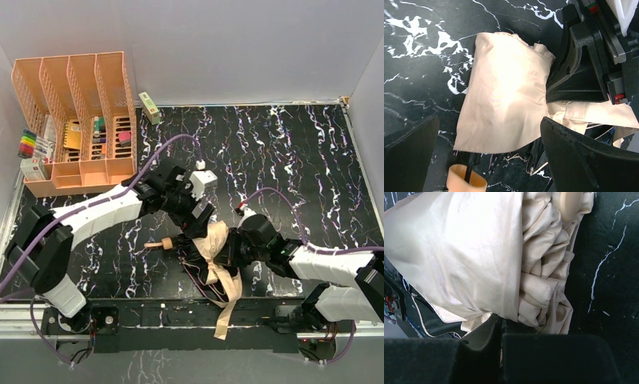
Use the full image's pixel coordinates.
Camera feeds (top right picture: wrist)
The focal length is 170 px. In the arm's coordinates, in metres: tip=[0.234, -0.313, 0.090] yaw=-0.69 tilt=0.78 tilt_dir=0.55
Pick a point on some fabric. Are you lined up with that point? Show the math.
Fabric: at (504, 96)
Going straight down, the gripper lands at: (483, 114)
Gap right in the image: about 0.019 m
Gap up in the image: about 0.017 m
Image right, in the arm's axes = (cos(yaw), sin(yaw)) = (cos(-0.69), sin(-0.69)) = (0.771, -0.637)
Image up, in the arm's axes = (-sin(yaw), cos(yaw)) = (0.637, 0.771)
Move = gap right * image right + gap up * image up = 0.019 * (0.771, -0.637) + 0.017 * (0.637, 0.771) = (0.025, 0.001) m
Goal = tip + move = (0.234, -0.313) + (0.025, 0.001) = (0.259, -0.312) m
Length of the move = sqrt(0.025^2 + 0.001^2) = 0.025 m
Lined up (within 0.02 m)? 0.025 >= 0.02, so no
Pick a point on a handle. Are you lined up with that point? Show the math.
Handle: at (466, 182)
Going straight down, the gripper lands at: (483, 114)
Gap right in the image: about -0.014 m
Gap up in the image: about -0.083 m
Image right, in the arm's axes = (cos(yaw), sin(yaw)) = (cos(-0.69), sin(-0.69)) = (0.771, -0.637)
Image up, in the arm's axes = (-sin(yaw), cos(yaw)) = (0.637, 0.771)
Move = gap right * image right + gap up * image up = -0.014 * (0.771, -0.637) + (-0.083) * (0.637, 0.771) = (-0.064, -0.055) m
Goal = tip + move = (0.234, -0.313) + (-0.064, -0.055) = (0.170, -0.368) m
Length of the move = sqrt((-0.064)^2 + (-0.055)^2) = 0.084 m
Lined up (within 0.02 m)? 0.084 >= 0.02, so no
